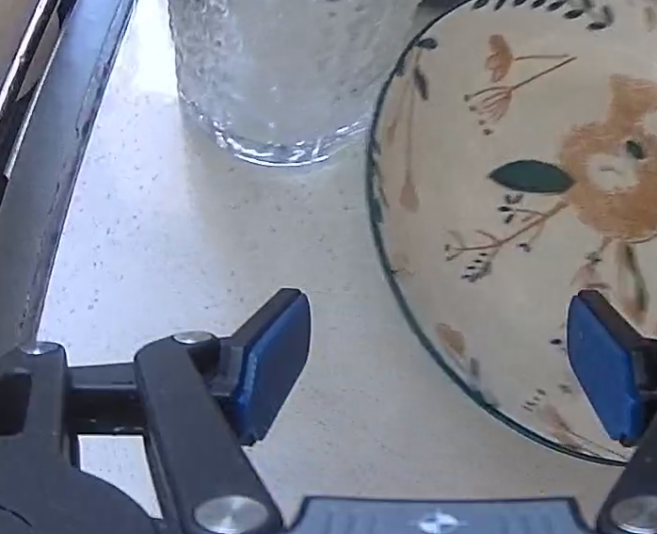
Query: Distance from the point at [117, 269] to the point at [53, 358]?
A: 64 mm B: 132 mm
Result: B
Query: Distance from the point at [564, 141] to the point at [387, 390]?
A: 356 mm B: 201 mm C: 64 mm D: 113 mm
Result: D
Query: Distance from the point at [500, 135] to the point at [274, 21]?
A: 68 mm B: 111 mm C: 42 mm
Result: B
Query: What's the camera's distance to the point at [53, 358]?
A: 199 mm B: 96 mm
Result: B
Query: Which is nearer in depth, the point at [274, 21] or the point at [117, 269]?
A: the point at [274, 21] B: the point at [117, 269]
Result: A
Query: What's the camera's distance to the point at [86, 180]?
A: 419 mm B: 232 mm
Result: B
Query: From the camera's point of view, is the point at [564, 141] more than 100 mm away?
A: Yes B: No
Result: A
